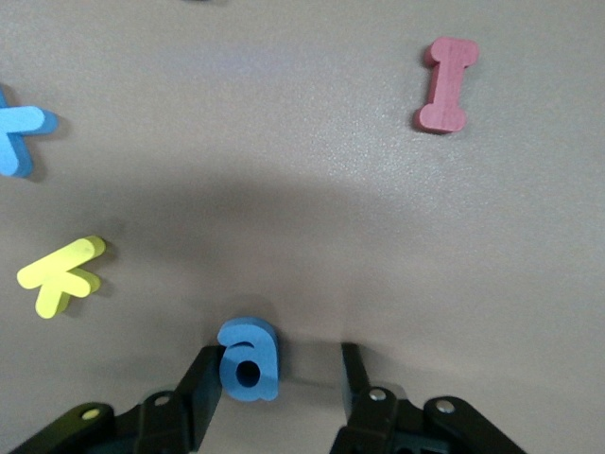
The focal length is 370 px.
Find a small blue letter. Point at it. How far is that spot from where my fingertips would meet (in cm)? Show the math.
Where the fingertips would meet: pixel (280, 361), depth ≈ 16.4 cm
Small blue letter: pixel (249, 369), depth ≈ 15.4 cm
Ahead = object depth - fingertip depth = 15.4 - 16.4 = -1.0 cm
Right of the fingertips ≈ -1.3 cm
Down from the fingertips ≈ 0.0 cm
Distance = sqrt(ahead^2 + right^2 + down^2) = sqrt((-1.0)^2 + (-1.3)^2 + 0.0^2) = 1.6 cm
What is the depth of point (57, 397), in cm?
15.6
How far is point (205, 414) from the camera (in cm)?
13.4
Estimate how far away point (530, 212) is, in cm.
14.4
